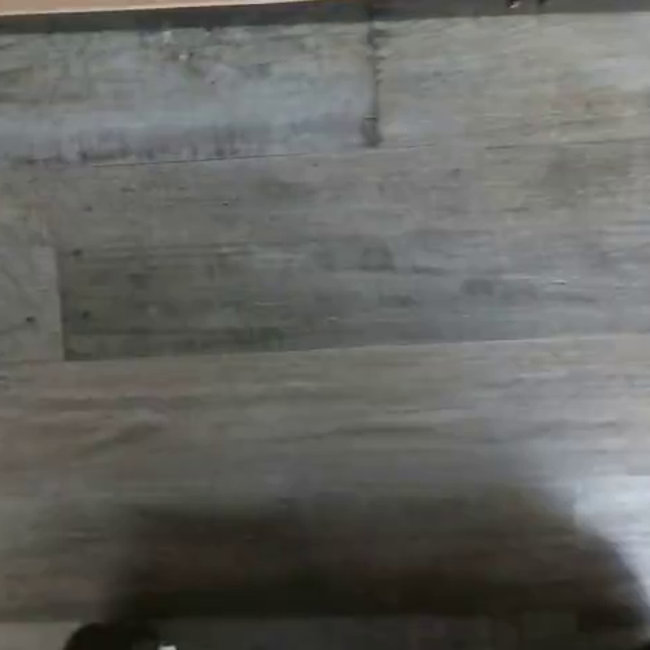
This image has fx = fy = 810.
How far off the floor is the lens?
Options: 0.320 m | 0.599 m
0.599 m

